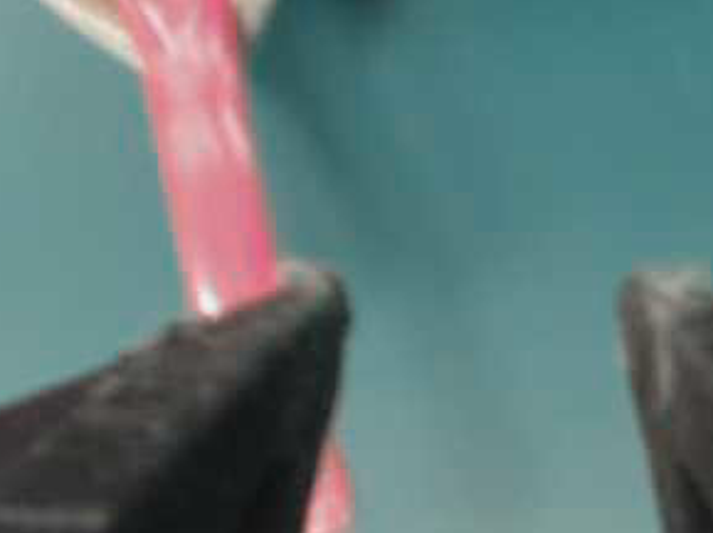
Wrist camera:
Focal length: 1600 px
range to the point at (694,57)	26.7 cm
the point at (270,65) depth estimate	27.5 cm
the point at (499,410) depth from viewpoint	27.7 cm
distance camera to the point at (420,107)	27.3 cm
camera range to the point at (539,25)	26.9 cm
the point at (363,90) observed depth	27.4 cm
